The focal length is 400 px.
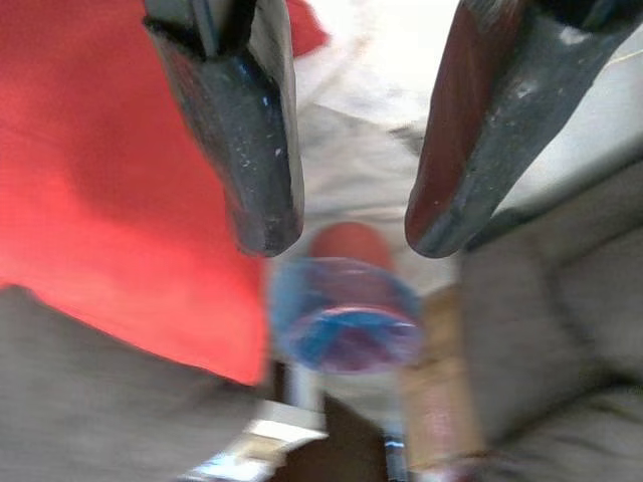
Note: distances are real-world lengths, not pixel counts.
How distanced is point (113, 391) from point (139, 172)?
0.175 m

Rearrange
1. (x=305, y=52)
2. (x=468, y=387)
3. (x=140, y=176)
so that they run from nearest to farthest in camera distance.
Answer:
(x=140, y=176) < (x=305, y=52) < (x=468, y=387)

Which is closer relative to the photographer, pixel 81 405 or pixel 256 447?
pixel 81 405

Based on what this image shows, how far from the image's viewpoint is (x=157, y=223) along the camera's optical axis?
278 mm

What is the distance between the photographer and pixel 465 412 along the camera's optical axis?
88.1 cm

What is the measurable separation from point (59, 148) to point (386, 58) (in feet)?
1.787

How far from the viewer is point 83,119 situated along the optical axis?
0.263 m

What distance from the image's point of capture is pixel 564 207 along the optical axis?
2.605 ft

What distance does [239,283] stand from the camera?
0.317 meters

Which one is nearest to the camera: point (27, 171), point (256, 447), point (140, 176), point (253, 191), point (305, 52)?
point (253, 191)

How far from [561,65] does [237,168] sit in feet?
0.154

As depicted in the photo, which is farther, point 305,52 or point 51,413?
point 305,52

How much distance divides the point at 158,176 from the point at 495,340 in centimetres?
71.4

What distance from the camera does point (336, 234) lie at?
884mm

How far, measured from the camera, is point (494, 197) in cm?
6.9

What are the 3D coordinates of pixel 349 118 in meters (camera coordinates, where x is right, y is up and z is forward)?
(0.048, 0.236, 0.731)

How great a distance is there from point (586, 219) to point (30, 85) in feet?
2.858

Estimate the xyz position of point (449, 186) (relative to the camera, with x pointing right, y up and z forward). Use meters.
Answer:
(0.023, 0.011, 0.071)

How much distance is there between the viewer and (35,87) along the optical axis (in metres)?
0.246

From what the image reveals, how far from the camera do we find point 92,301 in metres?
0.268

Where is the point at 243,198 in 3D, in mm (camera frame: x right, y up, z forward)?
(-14, 8, 69)

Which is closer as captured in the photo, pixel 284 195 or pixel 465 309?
pixel 284 195

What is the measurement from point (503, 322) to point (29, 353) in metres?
0.759
